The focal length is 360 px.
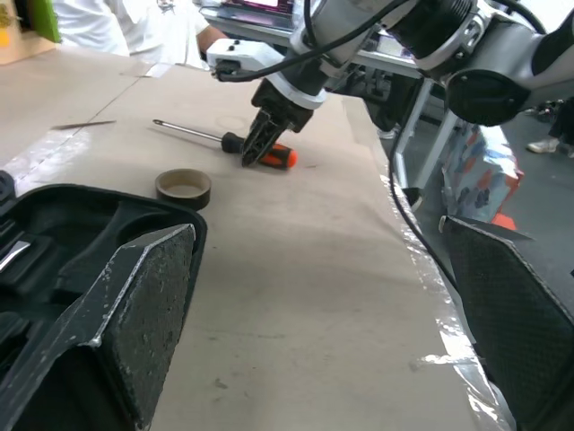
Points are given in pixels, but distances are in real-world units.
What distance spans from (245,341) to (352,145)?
350 mm

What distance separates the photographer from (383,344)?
0.240 metres

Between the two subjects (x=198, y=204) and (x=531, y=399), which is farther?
(x=198, y=204)

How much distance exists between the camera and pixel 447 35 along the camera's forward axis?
0.892 ft

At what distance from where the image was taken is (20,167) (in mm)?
324

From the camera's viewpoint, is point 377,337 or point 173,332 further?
point 377,337

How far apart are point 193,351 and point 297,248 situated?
0.126 meters

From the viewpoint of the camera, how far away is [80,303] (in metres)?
0.061

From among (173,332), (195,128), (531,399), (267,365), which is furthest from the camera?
(195,128)

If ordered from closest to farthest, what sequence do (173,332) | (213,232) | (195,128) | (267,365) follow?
(173,332), (267,365), (213,232), (195,128)

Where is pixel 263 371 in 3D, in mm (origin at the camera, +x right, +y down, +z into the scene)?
(-15, 93, 210)

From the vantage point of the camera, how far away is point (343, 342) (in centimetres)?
23.6

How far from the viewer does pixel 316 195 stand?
37.7 centimetres

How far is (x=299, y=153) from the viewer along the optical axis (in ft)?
1.469

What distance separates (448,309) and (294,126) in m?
0.224

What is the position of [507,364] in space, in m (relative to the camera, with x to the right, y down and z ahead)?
(0.045, 0.030, 0.071)

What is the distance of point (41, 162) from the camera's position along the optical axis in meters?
0.336

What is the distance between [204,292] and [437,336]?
0.170 meters

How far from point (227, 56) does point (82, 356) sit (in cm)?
29.7

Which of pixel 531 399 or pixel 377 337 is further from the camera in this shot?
pixel 377 337

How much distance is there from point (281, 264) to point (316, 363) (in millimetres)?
87

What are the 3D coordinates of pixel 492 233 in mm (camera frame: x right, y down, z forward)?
(46, 4, 79)

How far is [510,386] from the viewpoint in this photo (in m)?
0.070
